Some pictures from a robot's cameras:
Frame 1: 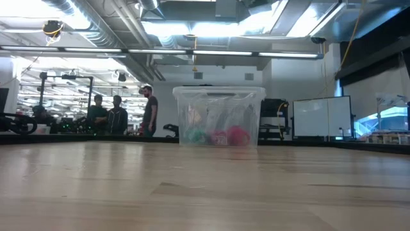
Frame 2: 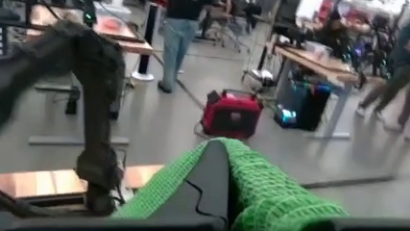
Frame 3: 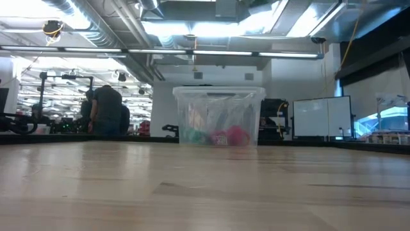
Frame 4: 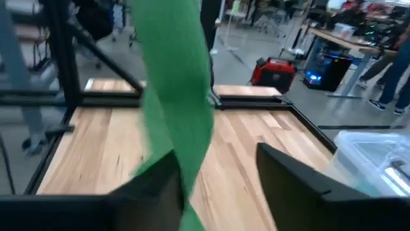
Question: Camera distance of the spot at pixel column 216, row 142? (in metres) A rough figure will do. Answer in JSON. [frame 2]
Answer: {"value_m": 0.1}

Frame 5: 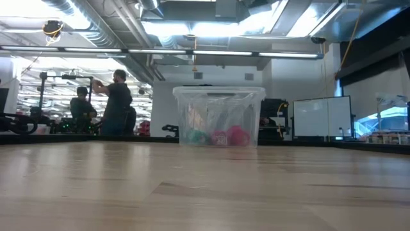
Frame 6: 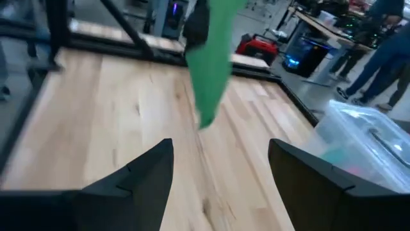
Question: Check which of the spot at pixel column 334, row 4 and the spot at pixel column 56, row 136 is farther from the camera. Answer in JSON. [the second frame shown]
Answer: {"value": "spot at pixel column 334, row 4"}

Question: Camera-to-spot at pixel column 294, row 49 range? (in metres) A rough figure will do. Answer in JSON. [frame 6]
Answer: {"value_m": 3.5}

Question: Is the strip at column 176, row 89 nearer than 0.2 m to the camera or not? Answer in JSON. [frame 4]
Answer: {"value": true}

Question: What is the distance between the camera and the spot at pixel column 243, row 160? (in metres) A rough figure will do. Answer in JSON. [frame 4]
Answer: {"value_m": 0.5}

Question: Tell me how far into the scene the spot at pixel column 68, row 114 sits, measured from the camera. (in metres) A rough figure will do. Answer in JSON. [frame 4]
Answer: {"value_m": 0.6}

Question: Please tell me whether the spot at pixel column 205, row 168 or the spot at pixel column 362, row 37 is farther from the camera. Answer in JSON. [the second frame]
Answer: {"value": "spot at pixel column 362, row 37"}

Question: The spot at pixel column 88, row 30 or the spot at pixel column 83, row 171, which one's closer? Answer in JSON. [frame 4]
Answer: {"value": "spot at pixel column 83, row 171"}

